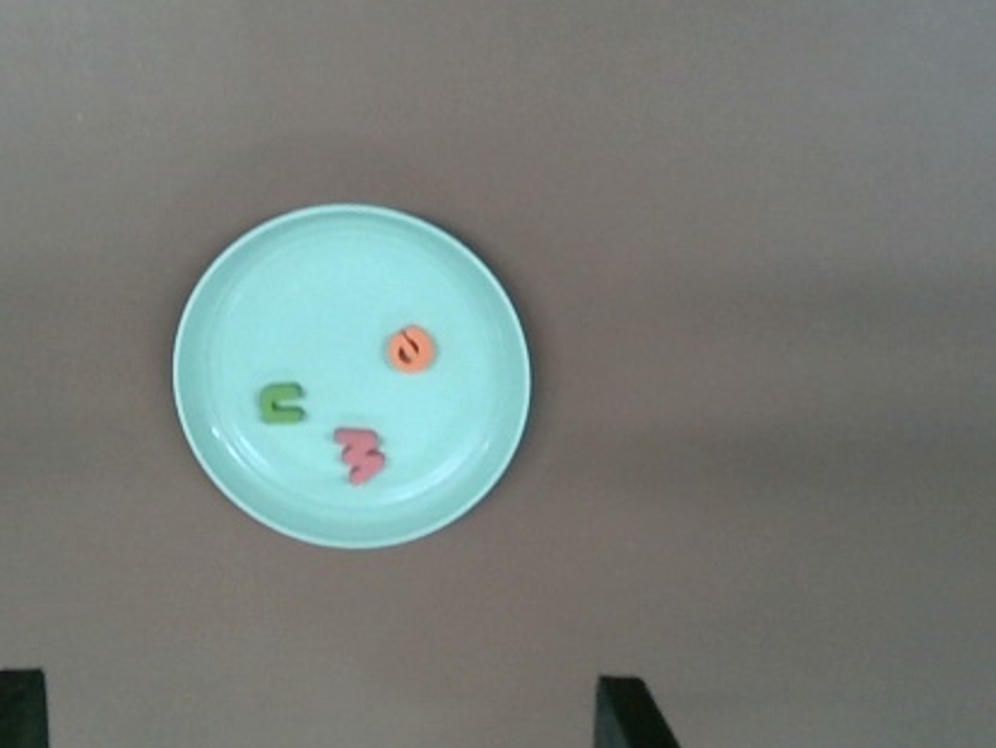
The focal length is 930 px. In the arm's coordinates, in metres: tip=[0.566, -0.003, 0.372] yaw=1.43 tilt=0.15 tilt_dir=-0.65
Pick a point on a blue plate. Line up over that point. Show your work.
Blue plate: pixel (301, 306)
Where the gripper would land: (412, 302)
Error right in the image ≈ -0.063 m
Error up in the image ≈ -0.002 m
Image right, in the arm's axes = (cos(yaw), sin(yaw)) = (cos(1.43), sin(1.43)) = (0.140, 0.990)
Image up, in the arm's axes = (-sin(yaw), cos(yaw)) = (-0.990, 0.140)
Move = error right × image right + error up × image up = -0.063 × (0.140, 0.990) + (-0.002) × (-0.990, 0.140) = (-0.007, -0.063) m
Goal = tip + move = (0.566, -0.003) + (-0.007, -0.063) = (0.559, -0.066) m
Distance to move = √((-0.007)² + (-0.063)²) = 0.063 m
Lined up before moving (within 0.02 m)? 0.063 ≥ 0.02, so no
